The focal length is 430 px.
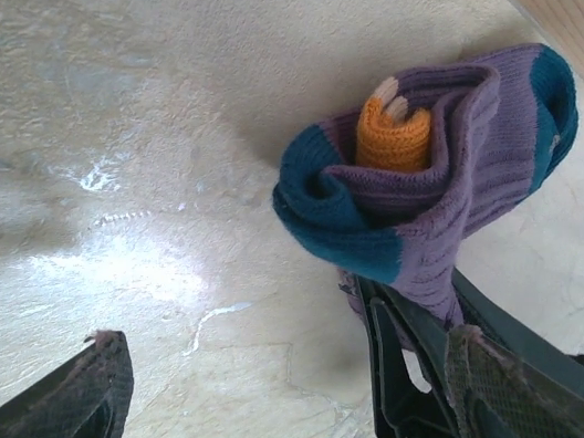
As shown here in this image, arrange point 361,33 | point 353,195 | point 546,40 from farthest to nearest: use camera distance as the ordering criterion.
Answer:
point 546,40, point 361,33, point 353,195

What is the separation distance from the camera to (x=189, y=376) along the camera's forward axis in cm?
15.7

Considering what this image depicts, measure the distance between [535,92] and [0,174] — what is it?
7.32 inches

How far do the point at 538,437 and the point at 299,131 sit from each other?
4.03 inches

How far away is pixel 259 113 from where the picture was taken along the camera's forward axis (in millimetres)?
129

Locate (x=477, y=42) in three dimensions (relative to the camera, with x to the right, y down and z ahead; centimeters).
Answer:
(7.4, -7.1, 17.0)

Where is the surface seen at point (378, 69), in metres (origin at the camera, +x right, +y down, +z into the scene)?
(0.030, -0.052, 0.148)

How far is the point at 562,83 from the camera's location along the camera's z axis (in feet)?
0.565

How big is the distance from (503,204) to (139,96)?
13.2cm

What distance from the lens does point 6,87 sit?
92mm

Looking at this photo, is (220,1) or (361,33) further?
(361,33)

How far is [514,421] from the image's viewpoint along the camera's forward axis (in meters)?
0.070

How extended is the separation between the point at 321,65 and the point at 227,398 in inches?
5.13

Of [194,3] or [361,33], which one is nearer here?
[194,3]

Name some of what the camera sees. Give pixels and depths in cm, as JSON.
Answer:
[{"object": "rolled purple sock", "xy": [451, 183], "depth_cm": 11.2}, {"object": "bench", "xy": [97, 105], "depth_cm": 10.4}]

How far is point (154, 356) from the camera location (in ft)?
0.474

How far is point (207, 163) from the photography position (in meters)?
0.127

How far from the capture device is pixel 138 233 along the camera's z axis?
12.4 cm
